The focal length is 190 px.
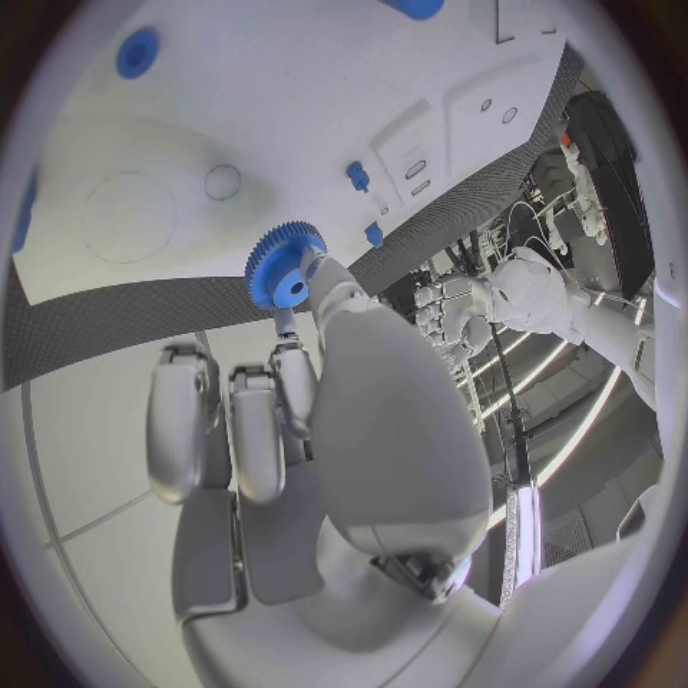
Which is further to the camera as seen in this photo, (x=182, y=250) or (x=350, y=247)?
(x=350, y=247)

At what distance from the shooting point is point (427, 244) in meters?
0.429

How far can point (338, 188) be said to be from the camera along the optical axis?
0.152m

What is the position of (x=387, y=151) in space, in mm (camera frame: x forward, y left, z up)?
(123, -41, 124)

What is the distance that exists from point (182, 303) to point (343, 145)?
0.199 metres

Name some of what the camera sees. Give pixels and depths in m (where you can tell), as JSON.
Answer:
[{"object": "gear", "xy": [288, 265]}, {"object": "board", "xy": [285, 131], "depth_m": 0.085}]

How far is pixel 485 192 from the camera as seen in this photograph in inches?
10.83

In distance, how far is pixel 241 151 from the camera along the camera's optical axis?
0.270 feet

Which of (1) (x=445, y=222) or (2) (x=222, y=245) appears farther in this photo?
(1) (x=445, y=222)

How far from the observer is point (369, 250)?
0.314 m

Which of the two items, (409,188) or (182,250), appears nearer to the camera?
(182,250)

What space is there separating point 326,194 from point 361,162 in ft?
0.126

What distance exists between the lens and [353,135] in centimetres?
10.7

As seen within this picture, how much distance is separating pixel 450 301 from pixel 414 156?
0.185 metres

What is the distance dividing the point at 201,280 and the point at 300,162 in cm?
13.2

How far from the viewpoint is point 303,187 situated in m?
0.133

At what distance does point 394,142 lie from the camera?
0.116 meters

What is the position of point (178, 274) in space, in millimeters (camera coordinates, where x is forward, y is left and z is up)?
(131, 138, 48)
